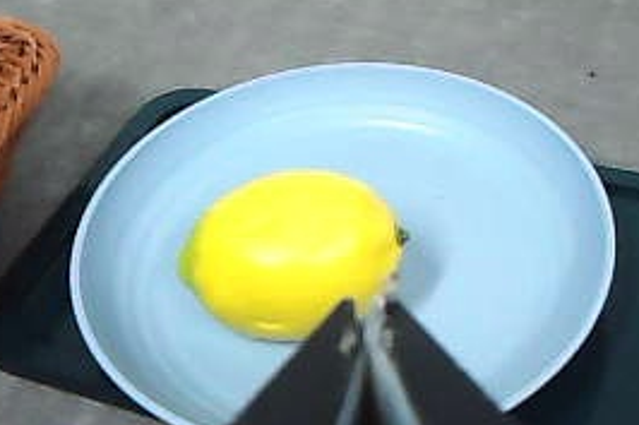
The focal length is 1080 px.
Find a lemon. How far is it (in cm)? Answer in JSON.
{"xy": [294, 250], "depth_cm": 36.2}
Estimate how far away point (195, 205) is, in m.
0.439
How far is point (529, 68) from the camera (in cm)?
52.3
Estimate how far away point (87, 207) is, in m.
0.414
